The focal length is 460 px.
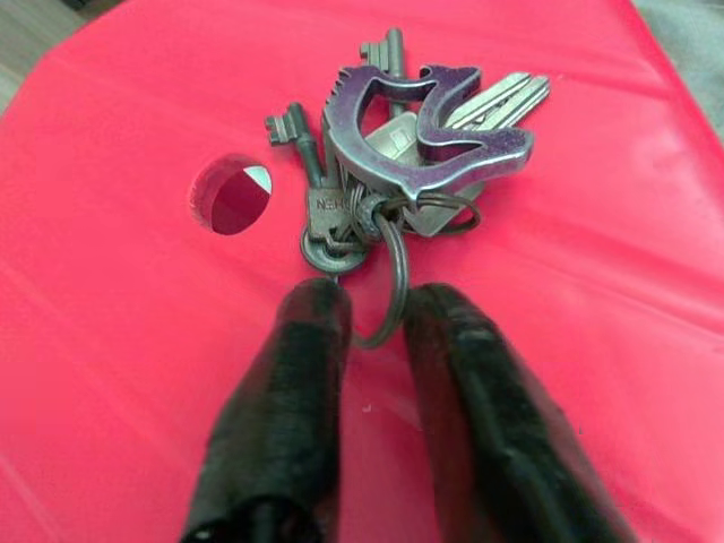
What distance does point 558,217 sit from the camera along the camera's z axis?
0.359ft

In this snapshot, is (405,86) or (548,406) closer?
(548,406)

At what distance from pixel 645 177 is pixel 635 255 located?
0.79 inches

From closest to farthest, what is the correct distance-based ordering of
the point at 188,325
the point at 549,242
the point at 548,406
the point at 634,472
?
the point at 548,406
the point at 634,472
the point at 549,242
the point at 188,325

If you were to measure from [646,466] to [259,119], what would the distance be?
0.466 feet

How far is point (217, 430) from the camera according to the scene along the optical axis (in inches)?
2.37

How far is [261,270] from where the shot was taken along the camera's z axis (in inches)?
5.14

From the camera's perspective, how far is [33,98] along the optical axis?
0.676 feet

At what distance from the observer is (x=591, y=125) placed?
0.115 metres

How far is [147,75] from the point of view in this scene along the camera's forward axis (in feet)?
0.598

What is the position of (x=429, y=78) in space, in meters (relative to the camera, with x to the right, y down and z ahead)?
(0.019, -0.051, 0.125)

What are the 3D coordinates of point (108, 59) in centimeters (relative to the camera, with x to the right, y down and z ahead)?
(-10.8, -8.8, 19.4)

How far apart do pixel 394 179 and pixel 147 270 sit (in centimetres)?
8.9

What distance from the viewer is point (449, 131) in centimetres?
11.2

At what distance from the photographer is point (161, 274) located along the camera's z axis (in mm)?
143

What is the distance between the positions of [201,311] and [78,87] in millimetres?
133

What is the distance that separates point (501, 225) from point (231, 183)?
0.303ft

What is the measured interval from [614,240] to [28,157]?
0.724 ft

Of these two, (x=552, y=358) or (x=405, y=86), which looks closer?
(x=552, y=358)

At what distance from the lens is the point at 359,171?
10.7 centimetres

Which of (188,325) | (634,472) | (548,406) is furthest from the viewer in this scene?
(188,325)

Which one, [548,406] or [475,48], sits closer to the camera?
[548,406]

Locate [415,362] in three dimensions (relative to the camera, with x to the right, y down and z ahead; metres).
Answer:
(0.011, 0.020, 0.091)
